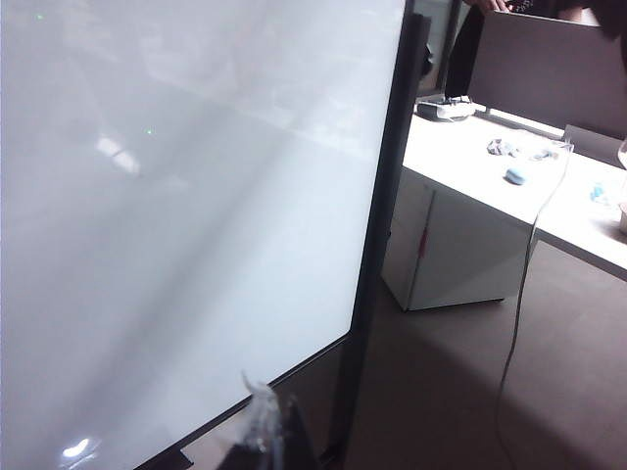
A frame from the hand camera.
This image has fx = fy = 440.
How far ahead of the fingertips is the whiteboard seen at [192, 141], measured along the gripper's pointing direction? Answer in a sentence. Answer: Counting only the direction the gripper points, the whiteboard seen at [192, 141] is ahead of the jaw tips by 0.309 m.
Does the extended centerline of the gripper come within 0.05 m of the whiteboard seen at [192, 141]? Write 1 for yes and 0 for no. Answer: 0
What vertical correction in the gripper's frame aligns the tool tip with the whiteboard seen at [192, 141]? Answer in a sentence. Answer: In the end effector's frame, the vertical correction needed to align with the whiteboard seen at [192, 141] is 0.035 m down.
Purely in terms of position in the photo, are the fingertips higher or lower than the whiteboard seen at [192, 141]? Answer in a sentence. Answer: The fingertips are lower in the photo.
